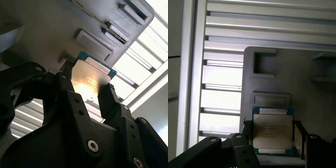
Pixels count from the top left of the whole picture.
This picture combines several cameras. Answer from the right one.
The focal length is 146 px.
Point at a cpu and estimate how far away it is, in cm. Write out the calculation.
Location: (273, 132)
Opposite edges: (271, 154), (272, 107)
Span in pixels = √((272 - 271)² + (154 - 107)²) = 47 px
True span ≈ 5.1 cm
Distance from the camera = focal length · true span / span in pixels = 146 · 5.1 / 47 = 15.8 cm
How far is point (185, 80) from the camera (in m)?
0.236
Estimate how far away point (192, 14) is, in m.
0.233
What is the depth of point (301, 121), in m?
0.233
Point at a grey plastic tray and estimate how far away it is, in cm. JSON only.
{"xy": [305, 87], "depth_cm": 23.0}
